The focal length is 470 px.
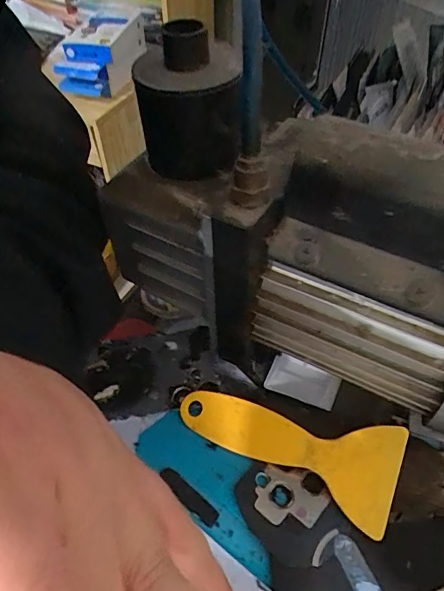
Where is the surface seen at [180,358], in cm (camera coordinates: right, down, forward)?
(-3.0, 4.5, 33.3)

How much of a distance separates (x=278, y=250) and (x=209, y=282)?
48 millimetres

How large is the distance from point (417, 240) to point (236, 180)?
8.7cm

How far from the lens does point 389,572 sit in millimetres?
239

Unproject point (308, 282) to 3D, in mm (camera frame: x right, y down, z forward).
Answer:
(44, -7, 239)

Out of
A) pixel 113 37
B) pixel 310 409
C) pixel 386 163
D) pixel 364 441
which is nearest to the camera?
pixel 386 163

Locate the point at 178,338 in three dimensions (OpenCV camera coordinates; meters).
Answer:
(-0.032, 0.031, 0.344)

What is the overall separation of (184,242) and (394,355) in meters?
0.12

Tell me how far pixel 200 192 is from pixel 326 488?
0.581 feet

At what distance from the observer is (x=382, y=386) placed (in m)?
0.25

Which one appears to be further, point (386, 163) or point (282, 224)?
point (282, 224)

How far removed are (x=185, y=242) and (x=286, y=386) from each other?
0.12 m

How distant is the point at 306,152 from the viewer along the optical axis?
0.699 feet

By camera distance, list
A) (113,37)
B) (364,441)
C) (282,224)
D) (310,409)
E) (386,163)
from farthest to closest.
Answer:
(113,37), (310,409), (364,441), (282,224), (386,163)

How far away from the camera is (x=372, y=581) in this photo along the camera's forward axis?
235 millimetres

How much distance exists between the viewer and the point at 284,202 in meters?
0.23

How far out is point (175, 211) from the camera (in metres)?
0.25

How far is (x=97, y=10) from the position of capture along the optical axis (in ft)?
3.92

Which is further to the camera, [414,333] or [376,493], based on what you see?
[376,493]

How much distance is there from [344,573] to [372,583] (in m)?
0.01

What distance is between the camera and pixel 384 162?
201 millimetres

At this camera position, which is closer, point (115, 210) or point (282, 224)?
point (282, 224)

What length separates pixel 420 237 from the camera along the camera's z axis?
0.21m
